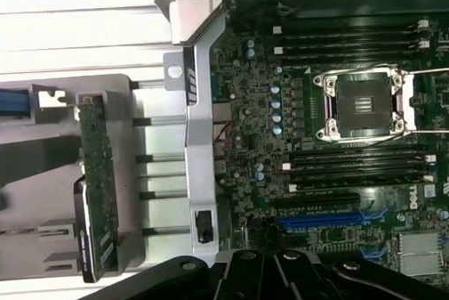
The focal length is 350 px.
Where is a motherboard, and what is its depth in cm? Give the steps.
Location: (355, 123)
Opposite edges: (353, 18), (353, 252)
Apparent size = 252 − 18 = 234 px
Real size ≈ 24.4 cm
Distance = focal length × real size ÷ apparent size = 350 × 24.4 ÷ 234 = 36.5 cm
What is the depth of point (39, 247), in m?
0.367
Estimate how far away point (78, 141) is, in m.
0.370
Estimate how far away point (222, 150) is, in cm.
34.7
